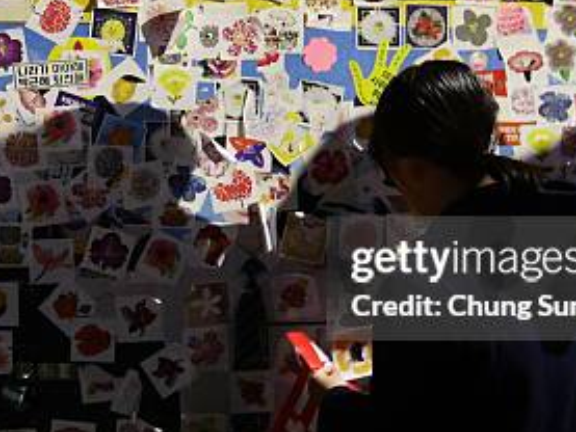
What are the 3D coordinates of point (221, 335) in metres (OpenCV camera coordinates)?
(-0.23, 0.40, 3.94)

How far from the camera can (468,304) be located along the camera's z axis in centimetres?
217

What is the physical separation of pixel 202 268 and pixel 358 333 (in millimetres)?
603

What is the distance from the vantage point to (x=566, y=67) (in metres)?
4.09

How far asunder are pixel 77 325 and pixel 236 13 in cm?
117

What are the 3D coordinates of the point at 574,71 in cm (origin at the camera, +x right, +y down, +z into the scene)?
(100, -51, 410)

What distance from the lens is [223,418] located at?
3.98 m

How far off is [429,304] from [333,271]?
180 cm

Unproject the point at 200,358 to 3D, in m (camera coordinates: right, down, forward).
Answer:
(-0.30, 0.48, 3.94)

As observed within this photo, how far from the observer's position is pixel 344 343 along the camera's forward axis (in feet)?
13.3

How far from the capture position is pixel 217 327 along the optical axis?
3934 millimetres

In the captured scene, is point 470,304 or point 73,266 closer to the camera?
point 470,304

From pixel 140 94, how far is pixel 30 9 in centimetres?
46

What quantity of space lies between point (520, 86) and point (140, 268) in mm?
1464

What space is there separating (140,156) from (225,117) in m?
0.32

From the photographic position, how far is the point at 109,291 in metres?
3.85

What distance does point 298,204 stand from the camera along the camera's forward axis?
13.0 ft

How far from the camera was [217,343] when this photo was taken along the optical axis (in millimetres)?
3940

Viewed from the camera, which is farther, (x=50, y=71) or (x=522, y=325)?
(x=50, y=71)

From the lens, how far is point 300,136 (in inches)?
155

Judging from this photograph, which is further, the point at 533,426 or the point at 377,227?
the point at 377,227
